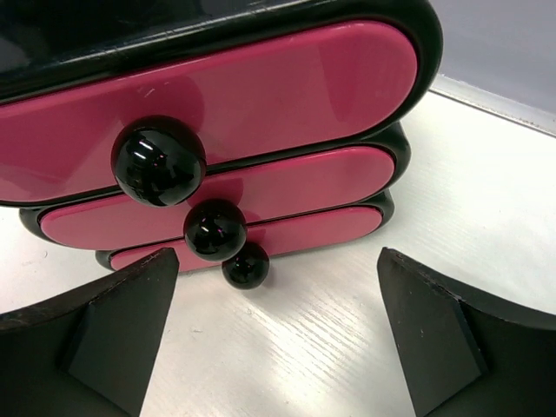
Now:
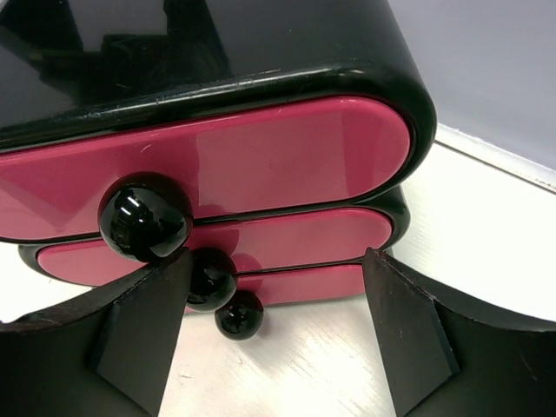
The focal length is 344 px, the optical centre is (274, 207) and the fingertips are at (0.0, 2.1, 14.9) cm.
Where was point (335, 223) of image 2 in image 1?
[340, 164]
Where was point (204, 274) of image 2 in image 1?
[214, 225]
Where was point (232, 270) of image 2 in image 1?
[241, 220]
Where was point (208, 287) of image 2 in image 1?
[217, 239]
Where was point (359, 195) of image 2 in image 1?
[364, 131]
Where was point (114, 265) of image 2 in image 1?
[118, 223]
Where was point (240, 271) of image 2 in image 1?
[248, 221]
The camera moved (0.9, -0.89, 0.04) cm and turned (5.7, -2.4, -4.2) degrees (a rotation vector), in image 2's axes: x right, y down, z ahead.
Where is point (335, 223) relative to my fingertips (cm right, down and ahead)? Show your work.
In image 1: (340, 164)
Lens distortion: small
Corrected for the turn = (340, 164) rotated by (-5.7, 2.4, 4.2) degrees = (356, 204)
Parallax in x = 356 - 335 = 21 px
Pixels from centre = 356 - 274 = 82 px
Depth = (focal length · move right - pixels from centre · move ahead) / parallax = (344 · 0.9 - 82 · 0.04) / 21 = (309.6 - 3.28) / 21 = 306.32 / 21 = 14.6 cm
Right of the camera = (x - centre x) · depth / focal length = (335 - 274) · 14.6 / 344 = 2.6 cm
Down from the camera = (y - centre y) · depth / focal length = (223 - 207) · 14.6 / 344 = 0.7 cm
Offset = (right, down, depth) - fingertips = (2.6, 0.7, 14.6) - (0.0, 2.1, 14.9) = (2.6, -1.4, -0.3) cm
Is that point where the fingertips would close? maybe
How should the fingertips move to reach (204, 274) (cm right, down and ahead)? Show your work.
In image 1: (214, 225)
Lens distortion: small
Corrected for the turn = (214, 225) rotated by (-5.7, 2.4, 4.2) degrees = (226, 255)
Parallax in x = 226 - 204 = 22 px
Pixels from centre = 226 - 274 = -48 px
Depth = (focal length · move right - pixels from centre · move ahead) / parallax = (344 · 0.9 - (-48) · 0.04) / 22 = (309.6 - (-1.92)) / 22 = 311.52 / 22 = 14.2 cm
Right of the camera = (x - centre x) · depth / focal length = (204 - 274) · 14.2 / 344 = -2.9 cm
Down from the camera = (y - centre y) · depth / focal length = (274 - 207) · 14.2 / 344 = 2.8 cm
Offset = (right, down, depth) - fingertips = (-2.9, 2.8, 14.2) - (0.0, 2.1, 14.9) = (-2.9, 0.7, -0.7) cm
Is that point where the fingertips would close? maybe
